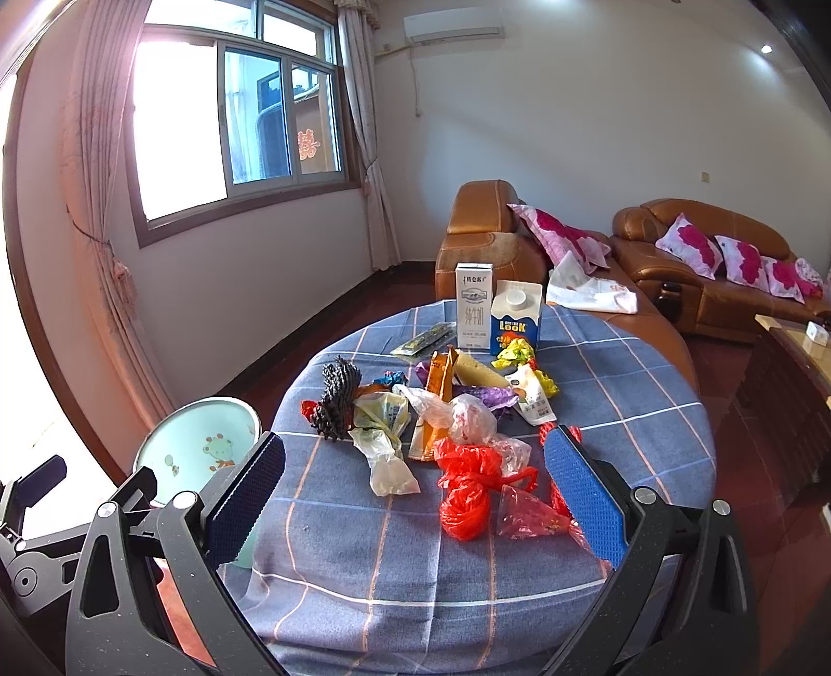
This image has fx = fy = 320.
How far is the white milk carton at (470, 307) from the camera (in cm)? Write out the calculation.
Actual size ≈ 5.2 cm
Endpoints: (456, 307), (491, 307)
Size in pixels = 491 - 456 = 35 px
Depth = focal length · actual size / size in pixels = 320 · 5.2 / 35 = 47.5 cm
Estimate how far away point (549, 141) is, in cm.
203.5
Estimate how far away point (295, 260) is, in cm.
179.9
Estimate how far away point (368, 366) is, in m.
0.482
